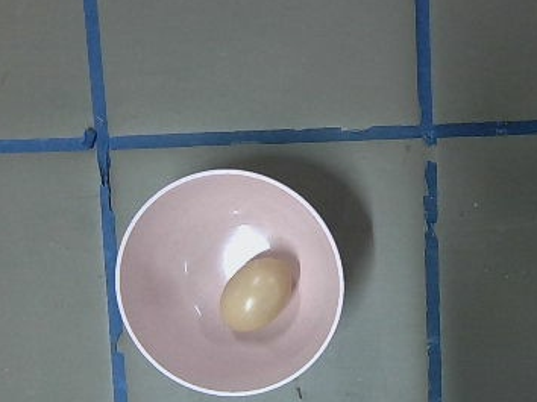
true length of the egg = 5.9 cm.
the egg_width = 4.2 cm.
the pink bowl z-depth = 50.2 cm.
the pink bowl physical width = 14.8 cm.
the egg range from camera = 49.1 cm.
